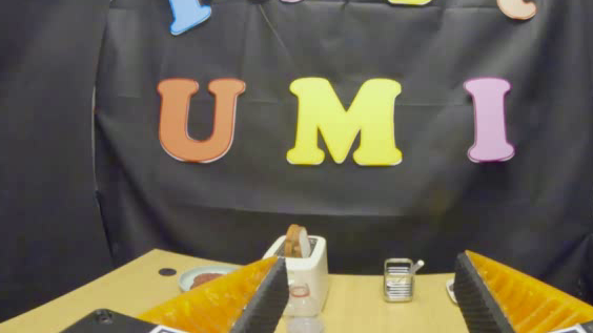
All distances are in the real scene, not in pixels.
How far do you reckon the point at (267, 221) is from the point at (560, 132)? 989 mm
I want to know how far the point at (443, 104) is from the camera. 944 mm
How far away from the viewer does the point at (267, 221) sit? 1055 mm
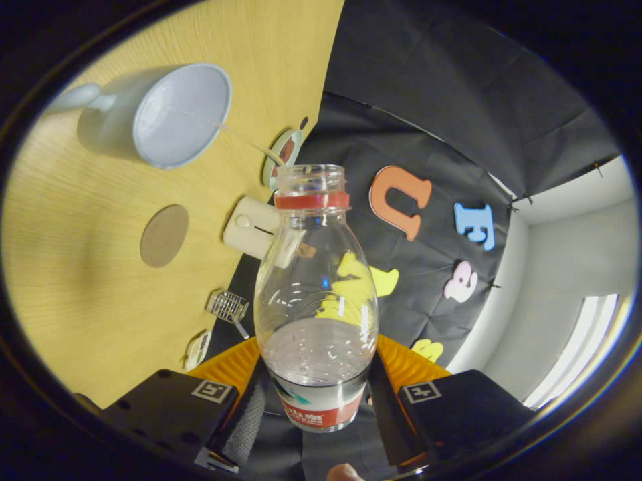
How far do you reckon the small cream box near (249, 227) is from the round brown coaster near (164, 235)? 179 mm
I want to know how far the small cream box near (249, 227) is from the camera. 431 mm
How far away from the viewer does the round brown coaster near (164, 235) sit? 286 mm
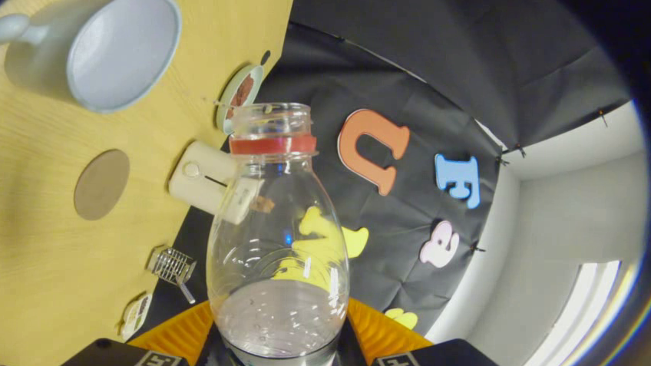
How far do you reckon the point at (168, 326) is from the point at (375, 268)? 959 mm
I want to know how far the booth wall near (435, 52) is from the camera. 872 mm
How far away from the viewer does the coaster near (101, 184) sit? 243 mm
